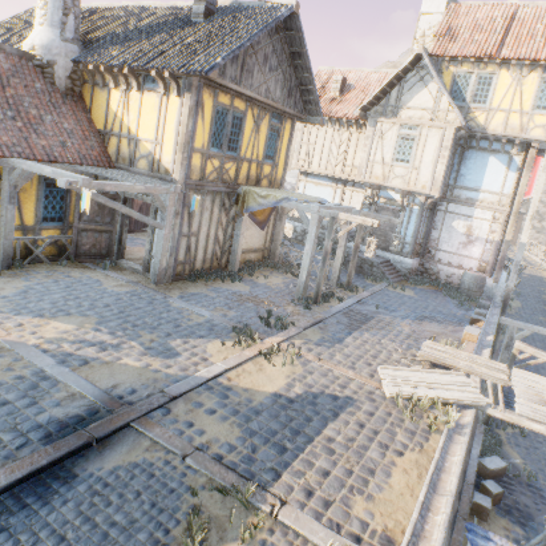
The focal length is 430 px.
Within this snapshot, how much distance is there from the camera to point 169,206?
11932 mm

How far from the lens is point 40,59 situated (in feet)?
41.1

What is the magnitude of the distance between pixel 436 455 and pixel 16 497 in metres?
5.67

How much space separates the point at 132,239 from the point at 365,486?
45.8ft

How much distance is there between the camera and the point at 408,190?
1873cm

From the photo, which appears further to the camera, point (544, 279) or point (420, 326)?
point (544, 279)

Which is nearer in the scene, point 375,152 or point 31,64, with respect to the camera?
point 31,64

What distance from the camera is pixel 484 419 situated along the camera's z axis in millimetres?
13892

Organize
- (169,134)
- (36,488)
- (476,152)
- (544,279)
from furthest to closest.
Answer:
1. (544,279)
2. (476,152)
3. (169,134)
4. (36,488)

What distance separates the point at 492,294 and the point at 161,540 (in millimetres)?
17445

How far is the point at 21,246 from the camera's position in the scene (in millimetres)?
12027

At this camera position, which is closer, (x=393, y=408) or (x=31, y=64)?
(x=393, y=408)

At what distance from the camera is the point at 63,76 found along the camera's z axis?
42.2 ft

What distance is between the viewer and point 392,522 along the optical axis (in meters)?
5.42

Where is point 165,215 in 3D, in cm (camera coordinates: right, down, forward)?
(-298, -164, 1197)

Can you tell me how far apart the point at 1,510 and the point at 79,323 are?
4.84 meters

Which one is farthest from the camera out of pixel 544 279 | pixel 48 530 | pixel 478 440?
pixel 544 279

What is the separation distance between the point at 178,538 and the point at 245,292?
8.76 m

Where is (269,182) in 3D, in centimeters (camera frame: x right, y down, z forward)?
(-11, -345, 1582)

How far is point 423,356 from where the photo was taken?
33.3 feet

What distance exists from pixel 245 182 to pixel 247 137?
1.53 meters

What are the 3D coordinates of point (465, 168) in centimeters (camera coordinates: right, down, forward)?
(866, -474, 1834)

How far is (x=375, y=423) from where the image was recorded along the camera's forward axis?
24.6 ft
